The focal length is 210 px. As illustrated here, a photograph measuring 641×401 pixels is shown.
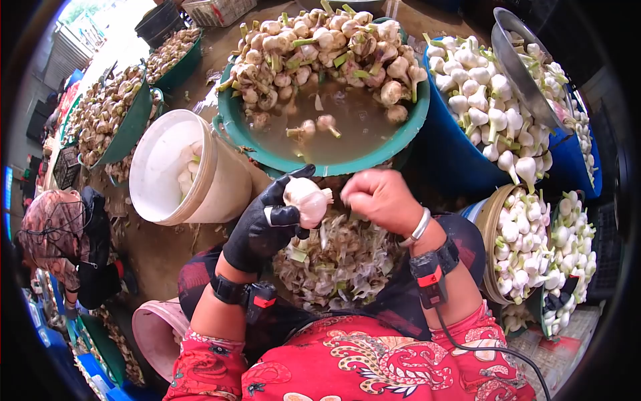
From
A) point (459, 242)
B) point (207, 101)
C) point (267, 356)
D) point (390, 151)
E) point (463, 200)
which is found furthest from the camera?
point (207, 101)

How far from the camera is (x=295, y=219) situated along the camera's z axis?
24.4 cm

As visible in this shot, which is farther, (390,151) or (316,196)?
(390,151)

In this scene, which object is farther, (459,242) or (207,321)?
(459,242)

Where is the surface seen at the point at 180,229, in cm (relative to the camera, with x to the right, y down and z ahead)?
(-60.4, 16.0, 73.9)

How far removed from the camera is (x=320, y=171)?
0.389 meters

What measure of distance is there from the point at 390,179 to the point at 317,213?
0.097 m

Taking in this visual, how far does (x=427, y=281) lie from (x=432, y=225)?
75 millimetres

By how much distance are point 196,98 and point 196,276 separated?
968mm

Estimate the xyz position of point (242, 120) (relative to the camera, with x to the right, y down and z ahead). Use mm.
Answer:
(-194, -185, 472)

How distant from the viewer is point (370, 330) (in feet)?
0.901

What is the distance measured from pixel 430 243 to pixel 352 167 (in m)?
0.221

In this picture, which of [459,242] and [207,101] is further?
[207,101]

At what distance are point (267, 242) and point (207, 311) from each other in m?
0.143

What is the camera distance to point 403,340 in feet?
0.698

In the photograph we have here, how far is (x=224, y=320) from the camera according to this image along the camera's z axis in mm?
227

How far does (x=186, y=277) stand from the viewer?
10.96 inches

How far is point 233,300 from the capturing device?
0.241 metres

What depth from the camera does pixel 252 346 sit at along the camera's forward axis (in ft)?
0.893

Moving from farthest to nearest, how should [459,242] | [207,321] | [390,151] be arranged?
[390,151] → [459,242] → [207,321]

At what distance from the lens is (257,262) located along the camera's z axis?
0.868 ft

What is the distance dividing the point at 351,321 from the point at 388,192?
0.240m

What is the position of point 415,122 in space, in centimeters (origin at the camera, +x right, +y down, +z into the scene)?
(21.2, -15.4, 39.4)
